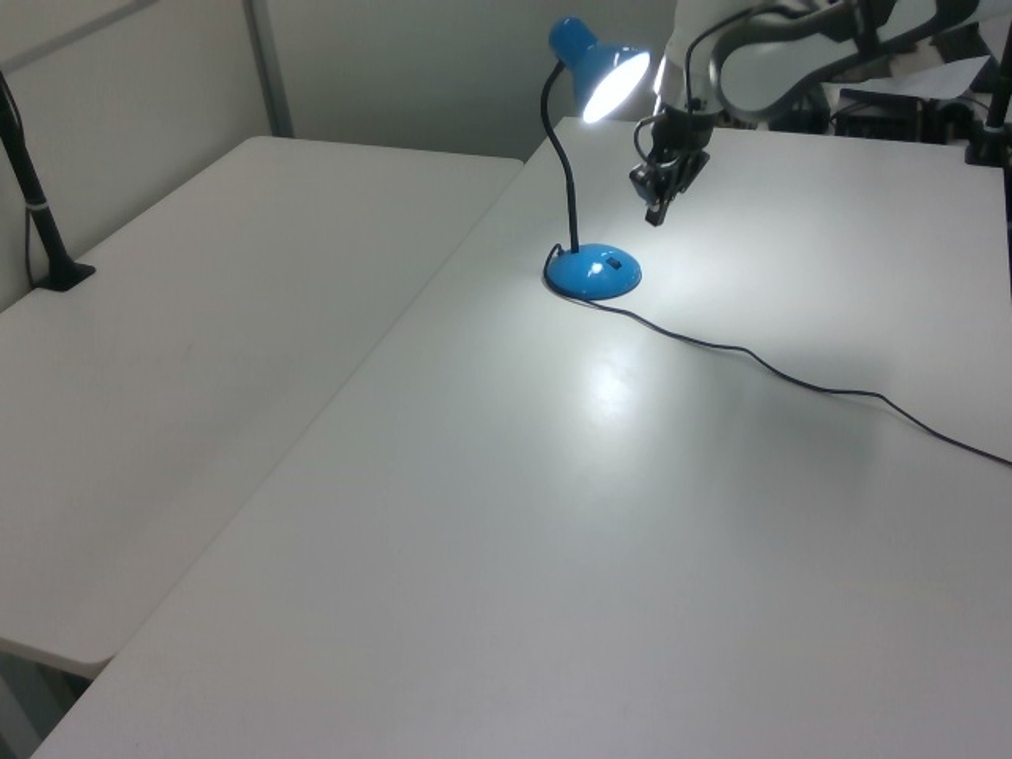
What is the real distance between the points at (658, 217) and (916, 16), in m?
0.433
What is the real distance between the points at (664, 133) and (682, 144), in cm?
2.5
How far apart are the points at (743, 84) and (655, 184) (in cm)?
26.8
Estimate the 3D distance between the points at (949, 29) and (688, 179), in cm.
40.0
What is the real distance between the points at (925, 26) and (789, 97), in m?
0.136
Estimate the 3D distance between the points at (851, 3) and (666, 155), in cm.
30.9
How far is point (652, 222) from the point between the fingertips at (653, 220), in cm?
1.7
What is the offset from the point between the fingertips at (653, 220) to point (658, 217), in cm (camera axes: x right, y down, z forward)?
0.3, -0.1, -2.0
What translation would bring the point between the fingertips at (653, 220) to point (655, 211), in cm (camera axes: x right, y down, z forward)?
-0.2, -0.8, -2.8
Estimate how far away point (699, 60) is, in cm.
107.7
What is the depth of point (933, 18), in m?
0.882
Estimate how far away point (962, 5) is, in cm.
87.1
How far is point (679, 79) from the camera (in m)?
1.099
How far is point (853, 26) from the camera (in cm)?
91.0
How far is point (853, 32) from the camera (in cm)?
91.2
